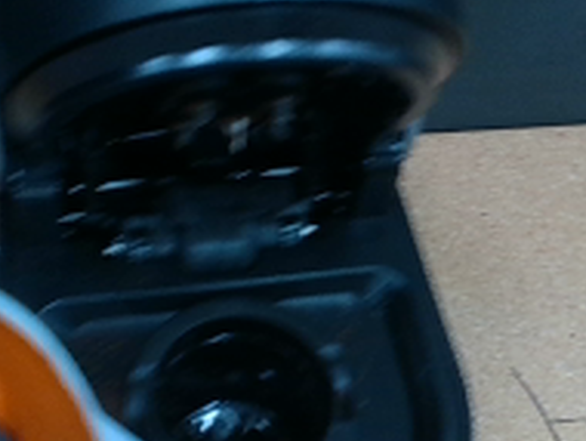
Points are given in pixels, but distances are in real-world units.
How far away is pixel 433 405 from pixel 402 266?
43 millimetres

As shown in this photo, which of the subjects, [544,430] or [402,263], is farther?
[544,430]

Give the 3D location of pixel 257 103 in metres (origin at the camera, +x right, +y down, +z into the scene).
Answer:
(-0.008, -0.027, 0.216)

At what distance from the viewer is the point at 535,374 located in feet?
1.865

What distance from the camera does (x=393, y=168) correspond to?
10.44 inches

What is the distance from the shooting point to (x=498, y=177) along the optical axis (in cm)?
66.2

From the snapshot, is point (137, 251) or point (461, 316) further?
point (461, 316)

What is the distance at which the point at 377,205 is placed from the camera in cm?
27.4

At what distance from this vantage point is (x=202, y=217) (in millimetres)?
254

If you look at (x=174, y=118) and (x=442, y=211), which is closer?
(x=174, y=118)

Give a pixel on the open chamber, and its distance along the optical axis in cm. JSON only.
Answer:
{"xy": [245, 411], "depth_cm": 27.9}

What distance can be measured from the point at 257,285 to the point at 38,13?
0.102 m

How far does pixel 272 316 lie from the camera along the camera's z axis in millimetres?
255

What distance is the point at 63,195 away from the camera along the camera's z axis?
24.9 centimetres

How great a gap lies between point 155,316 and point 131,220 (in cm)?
2.7

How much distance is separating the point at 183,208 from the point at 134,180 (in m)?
0.021

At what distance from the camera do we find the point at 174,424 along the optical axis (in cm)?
26.6

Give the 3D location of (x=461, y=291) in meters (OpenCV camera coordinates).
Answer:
(0.106, 0.045, 0.599)
